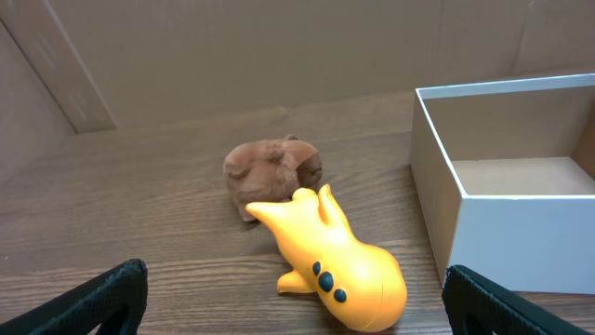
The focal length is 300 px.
### Imagine walking toward the camera from a point far beyond both objects along its line of sight. Which would you reach first, the large orange toy at (348,270) or the brown plush toy at (271,167)?
the brown plush toy

### If someone denied that the large orange toy at (348,270) is farther from the camera than the brown plush toy at (271,167), would they be wrong or right?
right

